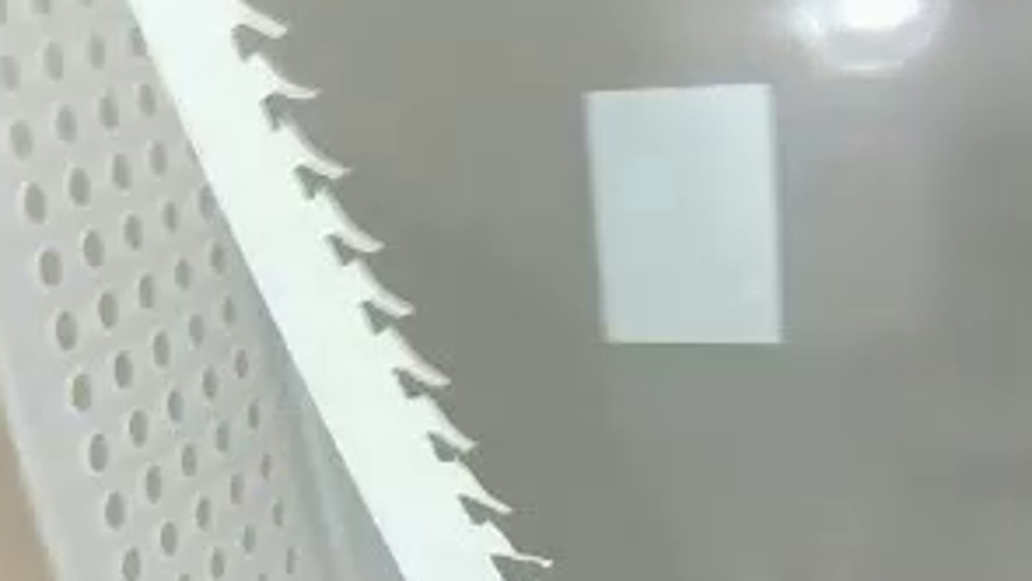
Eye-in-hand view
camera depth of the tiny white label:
23.5 centimeters
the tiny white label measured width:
3.5 centimeters
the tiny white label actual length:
4.9 centimeters
